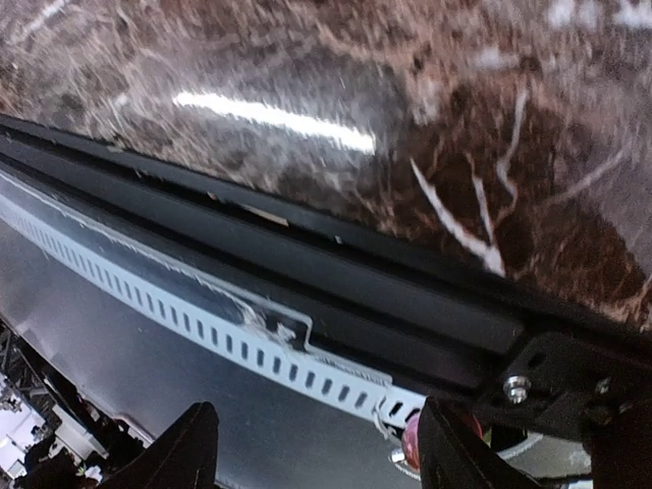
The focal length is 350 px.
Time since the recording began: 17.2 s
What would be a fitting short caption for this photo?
Slotted white strip beneath a polished stone surface
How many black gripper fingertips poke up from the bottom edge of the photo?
Two black fingertips poke up from the bottom edge.
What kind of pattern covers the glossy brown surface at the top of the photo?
Marble-like pale veins
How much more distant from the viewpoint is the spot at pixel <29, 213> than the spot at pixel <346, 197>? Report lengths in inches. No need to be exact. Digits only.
4
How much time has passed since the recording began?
17.2 s
